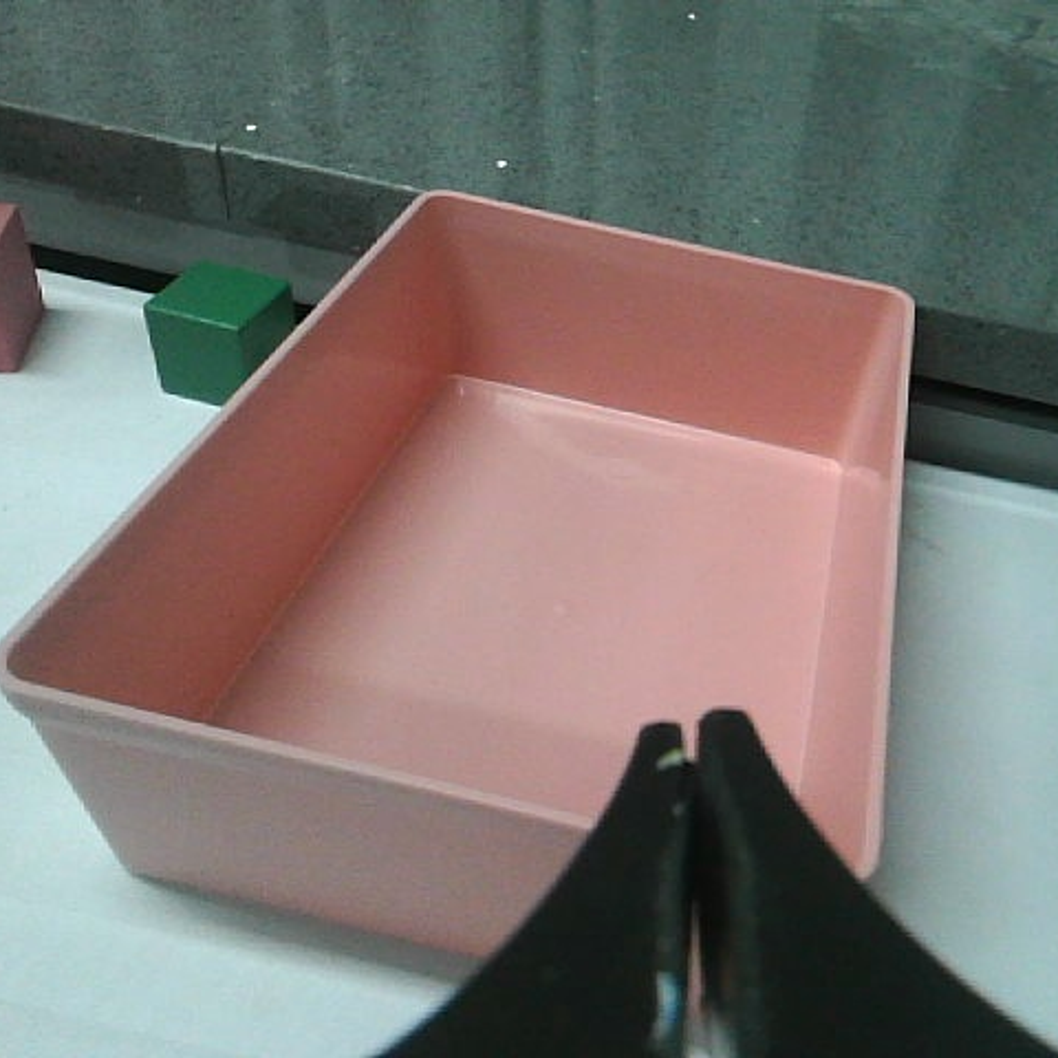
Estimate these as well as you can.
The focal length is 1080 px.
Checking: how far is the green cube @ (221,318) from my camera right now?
I'd say 51.0 cm.
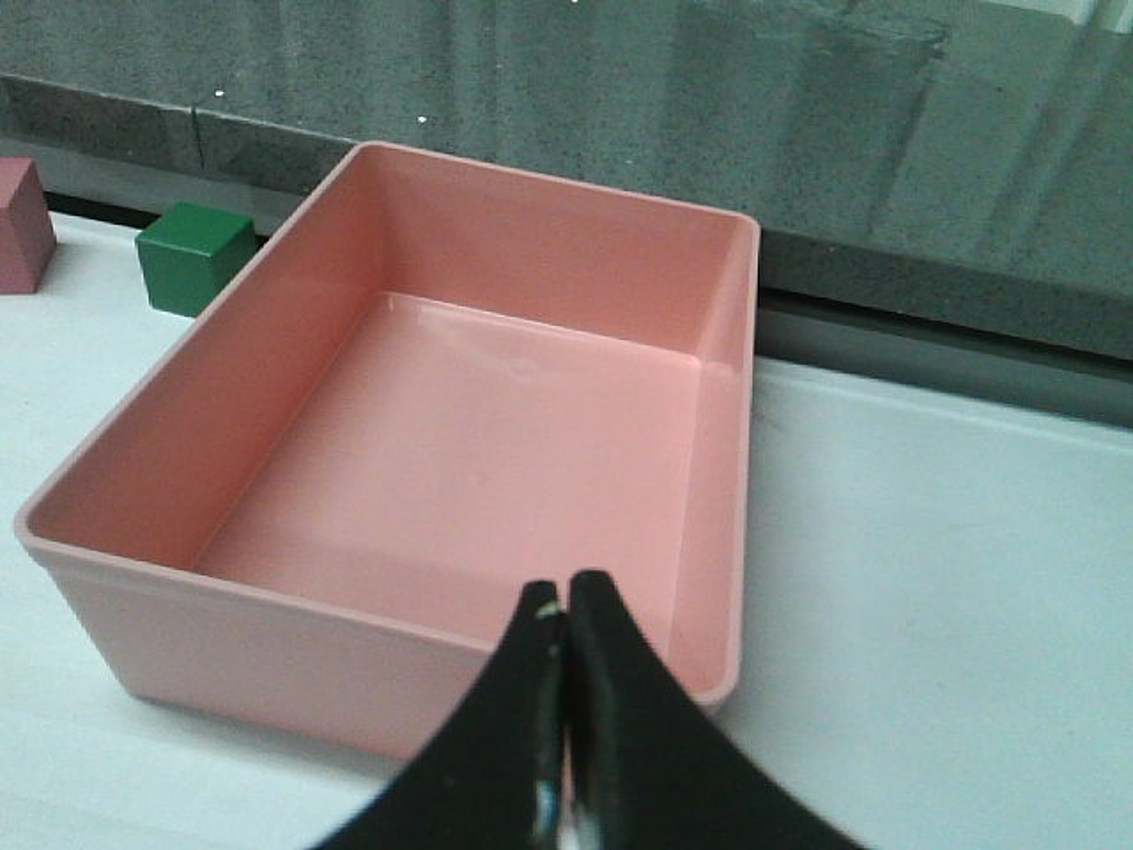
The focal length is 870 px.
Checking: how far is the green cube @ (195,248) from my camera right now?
I'd say 50.7 cm.
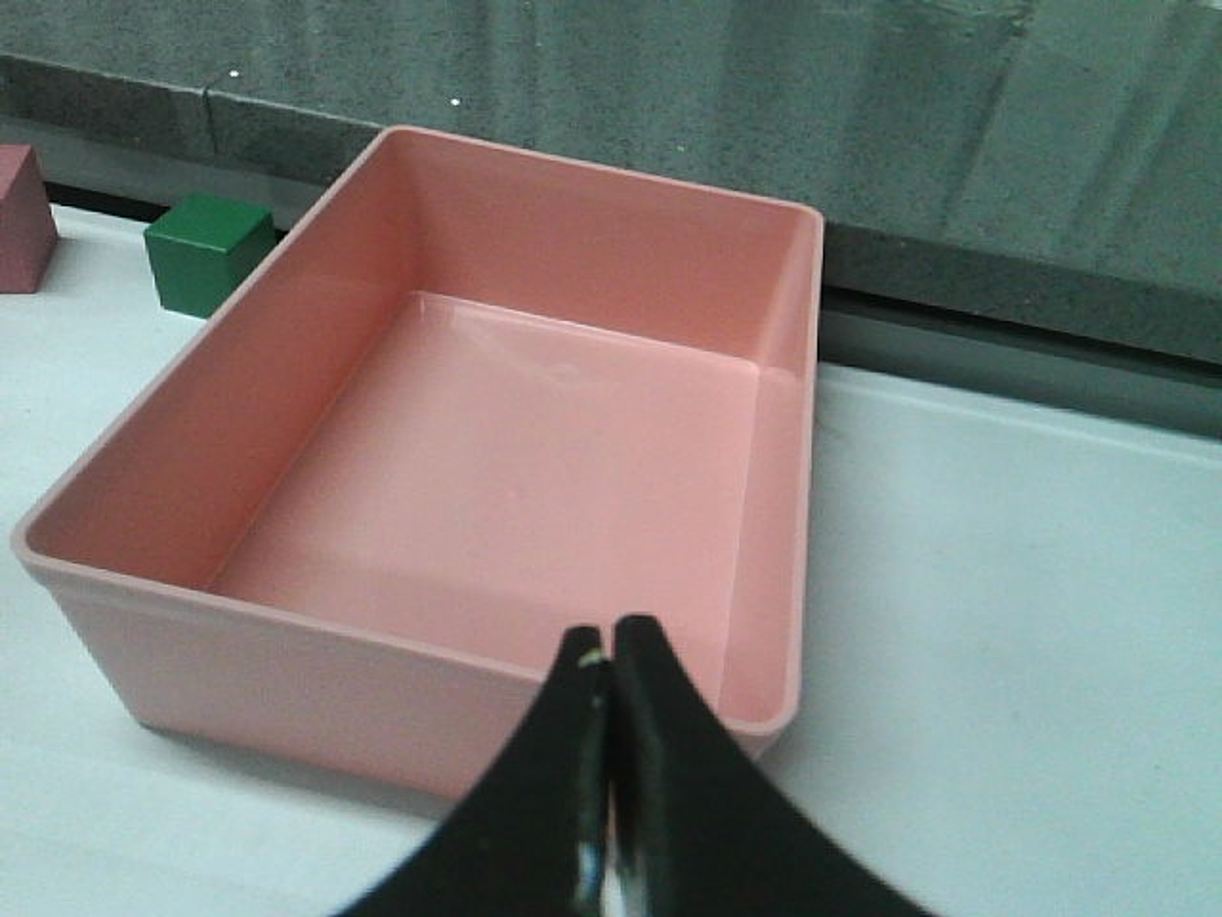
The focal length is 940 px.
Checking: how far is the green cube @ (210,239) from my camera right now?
I'd say 50.4 cm.
